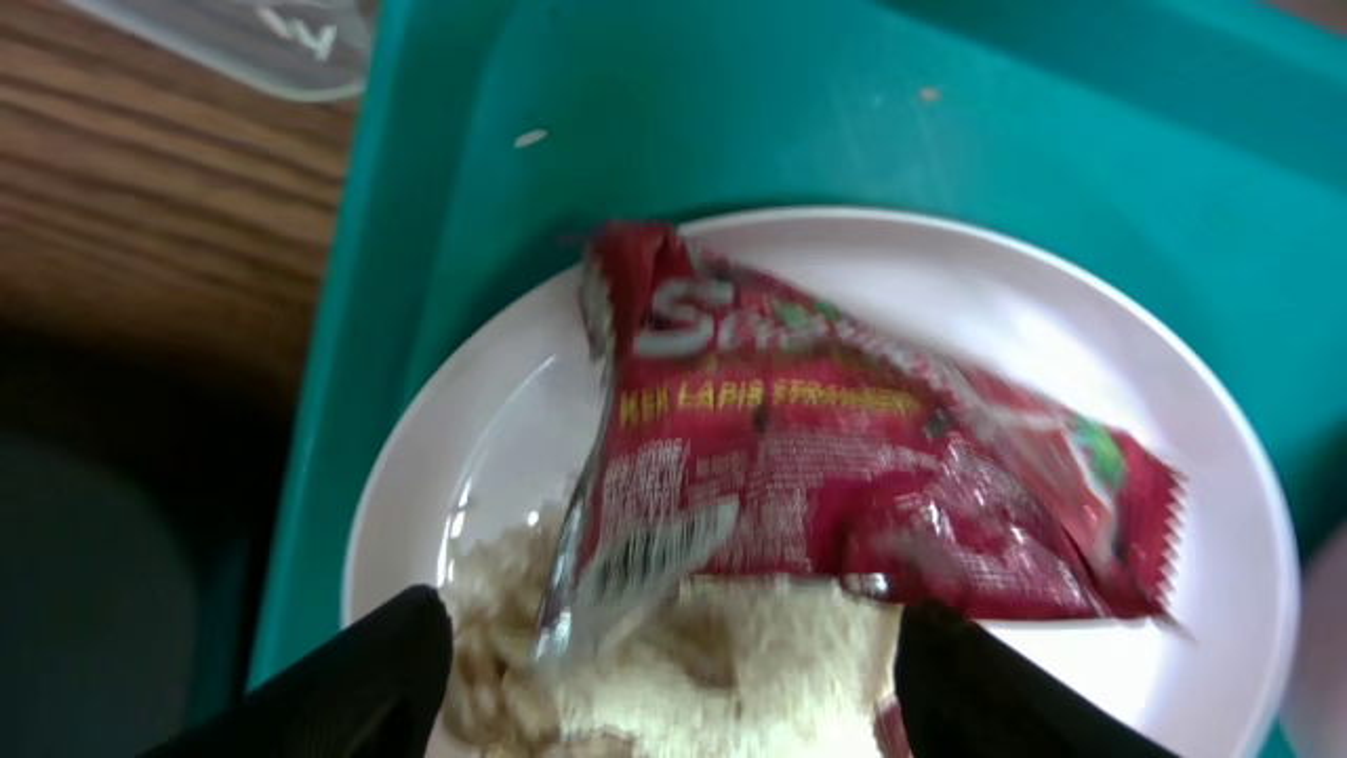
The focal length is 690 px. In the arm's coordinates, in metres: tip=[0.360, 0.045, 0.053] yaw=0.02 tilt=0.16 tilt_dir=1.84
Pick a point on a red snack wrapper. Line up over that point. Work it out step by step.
Red snack wrapper: at (815, 451)
Going straight down, the gripper lands at: (674, 554)
Gap right in the picture ≈ 0.023 m
Gap up in the picture ≈ 0.014 m
Picture right, in the arm's axes = (cos(yaw), sin(yaw)) = (cos(0.02), sin(0.02)) = (1.000, 0.020)
Picture up, in the arm's axes = (-sin(yaw), cos(yaw)) = (-0.020, 1.000)
Move = gap right × picture right + gap up × picture up = 0.023 × (1.000, 0.020) + 0.014 × (-0.020, 1.000) = (0.023, 0.014) m
Goal = tip + move = (0.360, 0.045) + (0.023, 0.014) = (0.383, 0.059) m
Distance to move = √(0.023² + 0.014²) = 0.027 m
Lined up before moving (within 0.02 m)? 0.027 ≥ 0.02, so no
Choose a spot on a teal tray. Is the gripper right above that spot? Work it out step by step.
Teal tray: at (1120, 129)
Going straight down, the gripper lands at: (674, 554)
Gap right in the picture ≈ 0.078 m
Gap up in the picture ≈ 0.068 m
Picture right, in the arm's axes = (cos(yaw), sin(yaw)) = (cos(0.02), sin(0.02)) = (1.000, 0.020)
Picture up, in the arm's axes = (-sin(yaw), cos(yaw)) = (-0.020, 1.000)
Move = gap right × picture right + gap up × picture up = 0.078 × (1.000, 0.020) + 0.068 × (-0.020, 1.000) = (0.077, 0.070) m
Goal = tip + move = (0.360, 0.045) + (0.077, 0.070) = (0.437, 0.115) m
Distance to move = √(0.077² + 0.070²) = 0.104 m
Lined up (within 0.02 m)? 0.104 ≥ 0.02, so no
